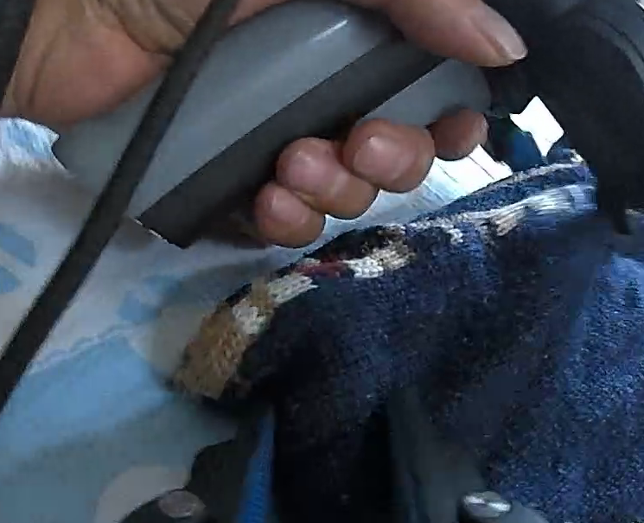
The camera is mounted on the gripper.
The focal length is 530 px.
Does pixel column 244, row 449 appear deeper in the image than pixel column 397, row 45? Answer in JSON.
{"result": false}
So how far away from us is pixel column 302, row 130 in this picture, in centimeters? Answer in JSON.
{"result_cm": 12.8}
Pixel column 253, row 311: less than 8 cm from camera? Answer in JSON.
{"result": false}
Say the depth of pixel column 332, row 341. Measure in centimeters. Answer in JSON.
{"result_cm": 11.4}
